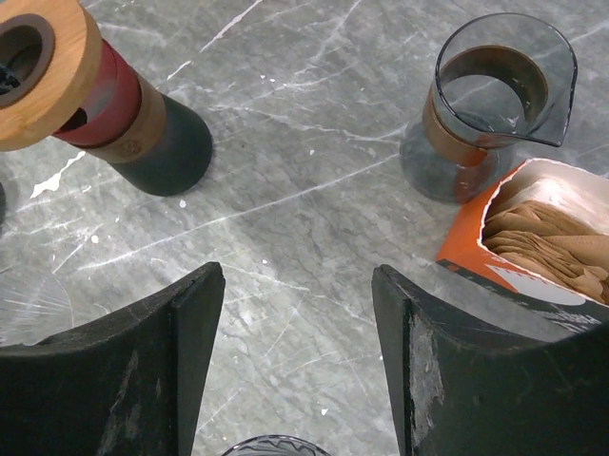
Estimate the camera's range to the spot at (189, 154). Roughly 12.8 inches
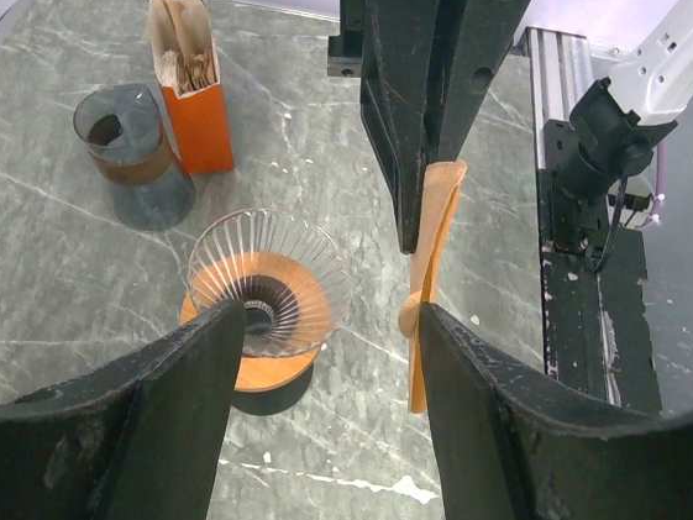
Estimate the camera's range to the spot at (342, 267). Roughly 12.0 inches
